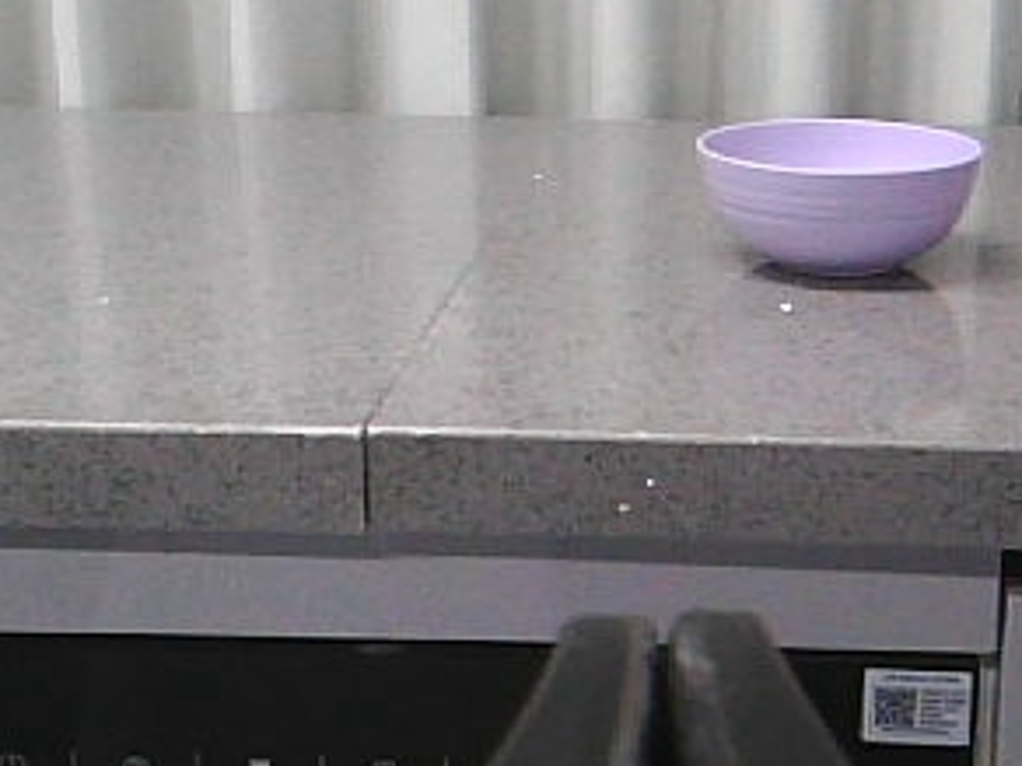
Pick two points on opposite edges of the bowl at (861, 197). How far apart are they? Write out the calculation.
Physical size ≈ 11.6 cm
Endpoints: (712, 197), (967, 197)
Size in pixels = 967 - 712 = 255 px
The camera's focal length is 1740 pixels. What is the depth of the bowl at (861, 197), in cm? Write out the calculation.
Distance = focal length × physical size / size in pixels = 1740 × 11.6 / 255 = 79.2 cm
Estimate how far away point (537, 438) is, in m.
0.61
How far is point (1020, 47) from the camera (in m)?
1.23
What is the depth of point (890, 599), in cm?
63.4
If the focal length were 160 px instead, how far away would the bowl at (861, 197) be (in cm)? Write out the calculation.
Distance = focal length × physical size / size in pixels = 160 × 11.6 / 255 = 7.3 cm
